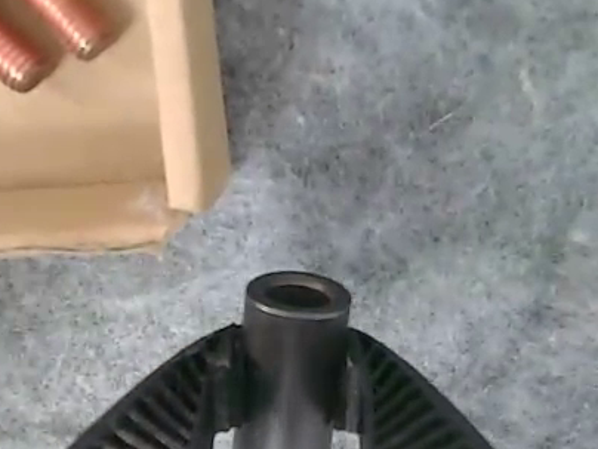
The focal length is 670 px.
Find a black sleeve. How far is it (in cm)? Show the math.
Position in the image: (289, 412)
Edges: (249, 379), (348, 381)
Size in pixels = sqrt((348 - 249)**2 + (381 - 379)**2) = 99 px
Real size ~ 1.8 cm
Distance = focal length * real size / size in pixels = 670 * 1.8 / 99 = 12.2 cm
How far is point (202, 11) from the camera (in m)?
0.12
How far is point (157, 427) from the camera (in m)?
0.10
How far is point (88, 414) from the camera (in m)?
0.16
